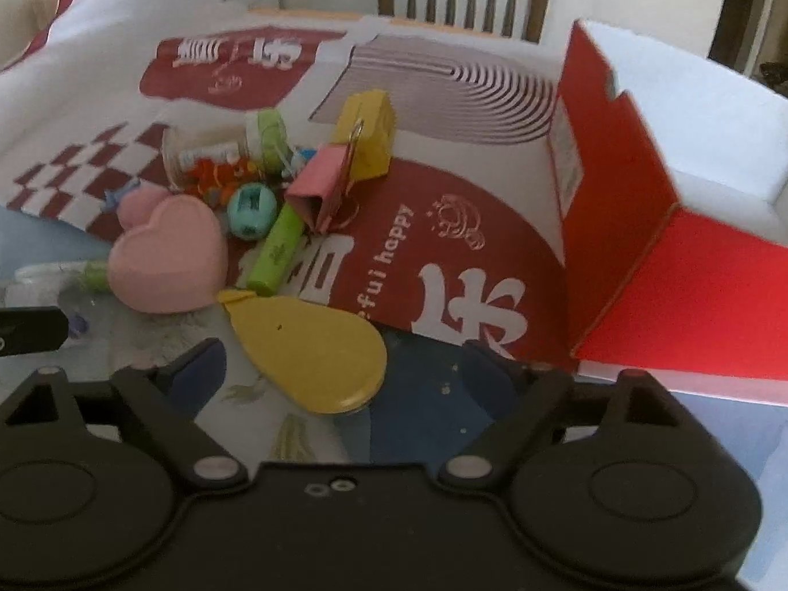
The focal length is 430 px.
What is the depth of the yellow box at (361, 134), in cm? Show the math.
True size ≈ 4.2 cm
Opposite edges: (333, 131), (393, 138)
Size in pixels = √((393 - 333)² + (138 - 131)²) = 60 px
Depth = focal length · true size / size in pixels = 430 · 4.2 / 60 = 30.1 cm
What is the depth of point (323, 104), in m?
0.363
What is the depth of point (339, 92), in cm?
37.4
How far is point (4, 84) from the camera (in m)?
0.505
